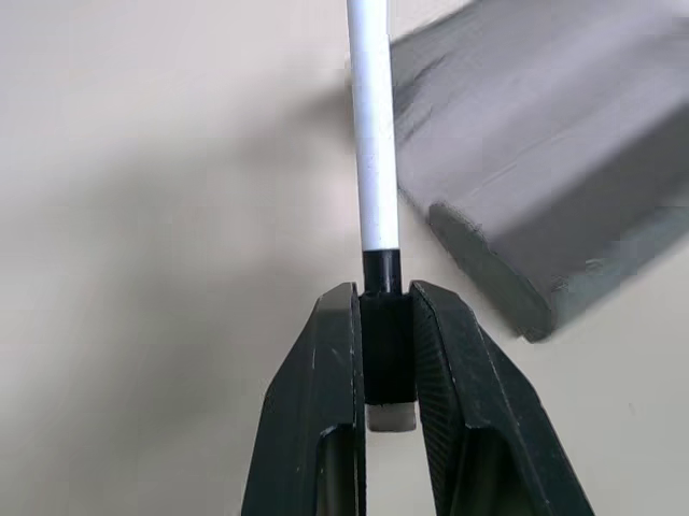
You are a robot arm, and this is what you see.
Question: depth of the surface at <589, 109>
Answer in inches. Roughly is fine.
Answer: 7 in.

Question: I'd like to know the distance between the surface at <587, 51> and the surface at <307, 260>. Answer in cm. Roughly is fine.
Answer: 15 cm.

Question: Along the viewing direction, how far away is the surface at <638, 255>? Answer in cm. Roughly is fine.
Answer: 14 cm.

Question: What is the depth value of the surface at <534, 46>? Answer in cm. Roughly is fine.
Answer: 18 cm.

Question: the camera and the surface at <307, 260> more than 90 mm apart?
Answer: Yep.

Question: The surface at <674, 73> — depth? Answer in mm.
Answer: 167 mm.

